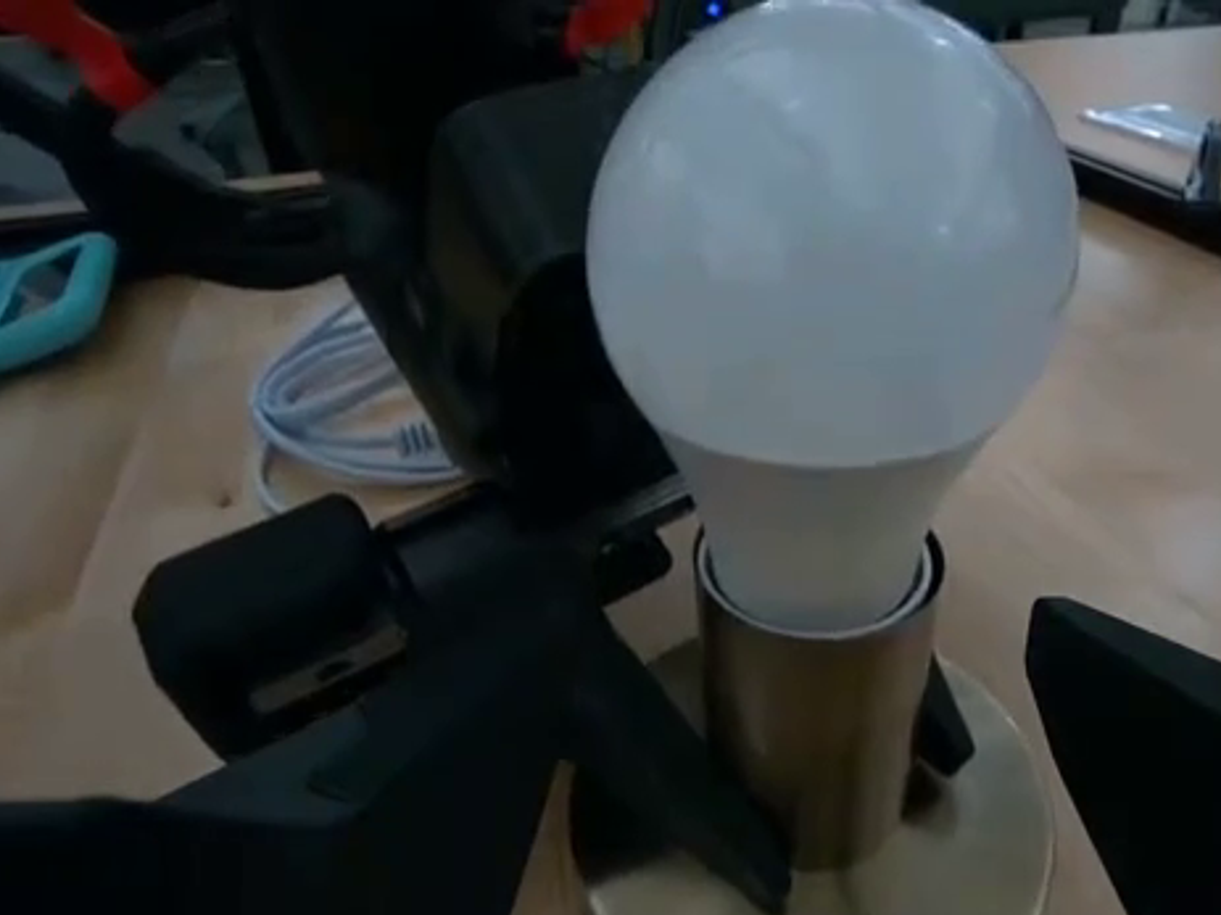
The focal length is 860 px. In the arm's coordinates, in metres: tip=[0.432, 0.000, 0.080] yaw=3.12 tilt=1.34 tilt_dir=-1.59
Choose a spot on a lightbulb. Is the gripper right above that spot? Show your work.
Lightbulb: pixel (832, 291)
Spot straight below the gripper: below the image
Offset right in the image ≈ 0.004 m
Offset up in the image ≈ 0.006 m
Image right, in the arm's axes = (cos(yaw), sin(yaw)) = (cos(3.12), sin(3.12)) = (-1.000, 0.022)
Image up, in the arm's axes = (-sin(yaw), cos(yaw)) = (-0.022, -1.000)
Move = offset right × image right + offset up × image up = 0.004 × (-1.000, 0.022) + 0.006 × (-0.022, -1.000) = (-0.004, -0.006) m
Target = tip + move = (0.432, 0.000) + (-0.004, -0.006) = (0.428, -0.006) m
Length of the move = √((-0.004)² + (-0.006)²) = 0.007 m
Lined up (within 0.02 m)? 0.007 < 0.02, so yes
